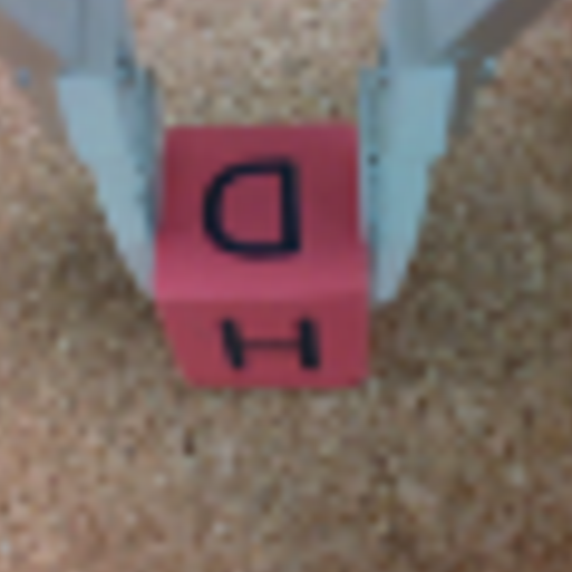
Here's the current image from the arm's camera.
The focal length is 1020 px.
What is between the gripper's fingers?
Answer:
A reddish-pink cube with letters on it is between the fingers.
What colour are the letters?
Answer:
The letters are black.
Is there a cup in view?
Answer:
No, there is no cup in view.
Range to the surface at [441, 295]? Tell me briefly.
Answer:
Depth: 199 mm.
